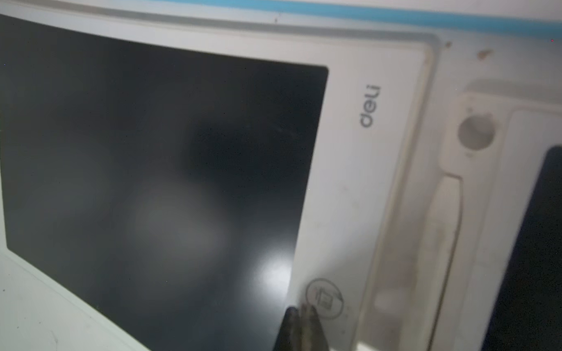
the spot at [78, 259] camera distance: 171 millimetres
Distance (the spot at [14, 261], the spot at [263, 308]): 214 millimetres
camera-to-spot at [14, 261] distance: 214 millimetres
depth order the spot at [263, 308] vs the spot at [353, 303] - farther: the spot at [263, 308]
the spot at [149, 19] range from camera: 117 millimetres
